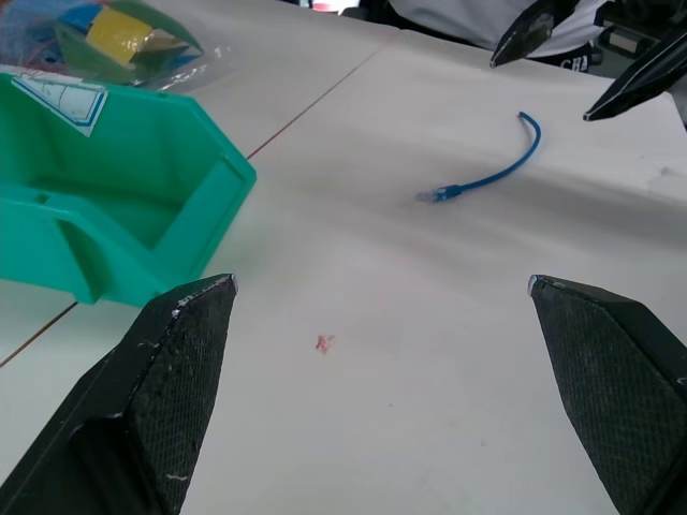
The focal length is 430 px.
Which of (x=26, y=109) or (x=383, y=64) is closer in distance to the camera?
(x=26, y=109)

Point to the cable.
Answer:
(490,177)

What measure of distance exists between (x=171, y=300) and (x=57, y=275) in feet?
0.604

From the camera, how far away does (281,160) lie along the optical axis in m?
0.367

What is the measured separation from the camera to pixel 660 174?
0.408 m

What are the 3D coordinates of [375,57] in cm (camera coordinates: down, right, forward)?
(-28.0, 4.3, 58.3)

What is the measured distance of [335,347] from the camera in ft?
0.765

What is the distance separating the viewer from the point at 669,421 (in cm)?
6.0

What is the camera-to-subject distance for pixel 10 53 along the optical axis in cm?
36.0

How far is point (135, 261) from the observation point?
0.628 ft

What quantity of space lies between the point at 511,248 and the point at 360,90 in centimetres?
28.6

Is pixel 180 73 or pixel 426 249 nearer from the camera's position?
pixel 426 249

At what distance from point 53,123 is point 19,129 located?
2.0 centimetres

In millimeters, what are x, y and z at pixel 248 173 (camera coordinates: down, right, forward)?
(-57, -63, 281)

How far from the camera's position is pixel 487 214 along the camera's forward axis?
33.7 centimetres

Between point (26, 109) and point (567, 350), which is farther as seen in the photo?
point (26, 109)

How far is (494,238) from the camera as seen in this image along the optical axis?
1.033ft

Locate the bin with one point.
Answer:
[119, 204]

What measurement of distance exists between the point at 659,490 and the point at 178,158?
0.923 feet
